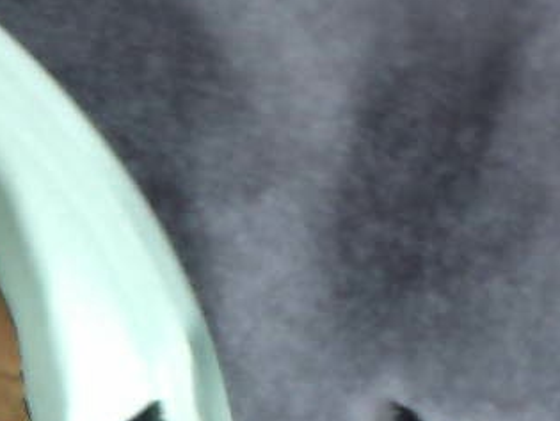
Report the depth value at pixel [475, 201]. Measure in millimeters. Leave out the unit. 127
Find the depth of pixel [166, 343]. Measure in millimeters. Leave out the unit. 136
i need the depth for pixel [45, 150]
Measure in millimeters. Leave out the unit. 133
So how far away from us is pixel [54, 265] in this picture (millimeters)? Leave out the unit. 141
